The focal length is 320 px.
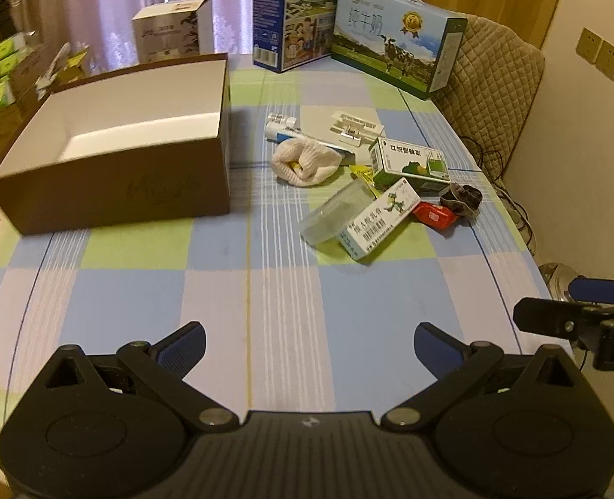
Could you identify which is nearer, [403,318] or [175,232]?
[403,318]

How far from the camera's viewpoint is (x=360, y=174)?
423 millimetres

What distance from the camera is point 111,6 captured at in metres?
1.007

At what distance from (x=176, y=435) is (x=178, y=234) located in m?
0.332

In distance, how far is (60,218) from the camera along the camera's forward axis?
1.055 ft

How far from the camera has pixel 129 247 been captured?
13.31 inches

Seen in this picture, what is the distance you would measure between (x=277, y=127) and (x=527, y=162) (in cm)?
85.1

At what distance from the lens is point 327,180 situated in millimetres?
428

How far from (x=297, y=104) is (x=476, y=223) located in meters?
0.368

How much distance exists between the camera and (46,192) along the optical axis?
28.3 centimetres

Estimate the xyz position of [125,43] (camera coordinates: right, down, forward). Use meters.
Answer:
(-0.937, -1.056, 1.201)

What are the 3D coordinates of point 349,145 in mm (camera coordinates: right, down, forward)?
(66, -162, 479)

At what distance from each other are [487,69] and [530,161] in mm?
334

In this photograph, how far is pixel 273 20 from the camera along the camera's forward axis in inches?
20.59

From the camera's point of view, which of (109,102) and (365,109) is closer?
(109,102)

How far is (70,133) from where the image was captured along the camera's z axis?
0.451 metres

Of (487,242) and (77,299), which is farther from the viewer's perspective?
(487,242)

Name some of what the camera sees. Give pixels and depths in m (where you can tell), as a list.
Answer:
- red packet [434, 215]: 0.371 m
- white box [173, 26]: 0.435 m
- clear plastic case [336, 217]
- cream sock [306, 166]: 0.391 m
- green-and-white box [409, 164]: 0.390 m
- open brown cardboard box [117, 189]: 0.309 m
